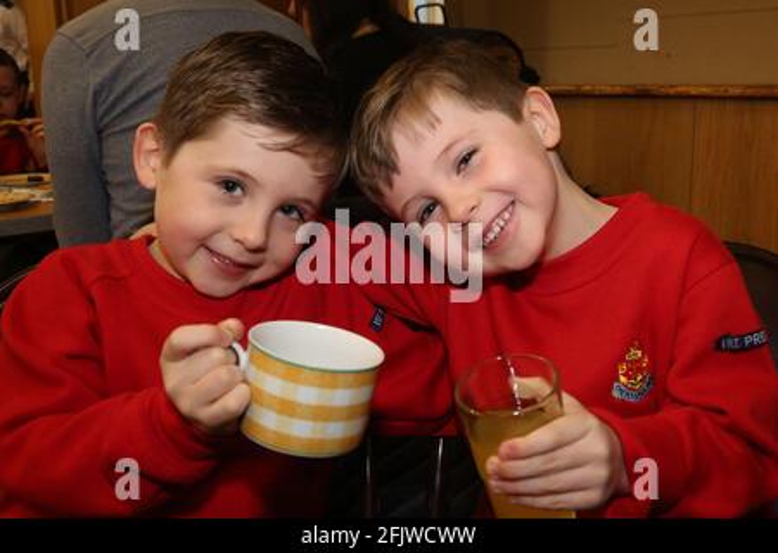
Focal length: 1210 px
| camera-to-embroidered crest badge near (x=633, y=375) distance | 39 inches |
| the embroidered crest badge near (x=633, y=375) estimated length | 2 inches |
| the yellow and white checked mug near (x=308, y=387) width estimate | 4 inches |
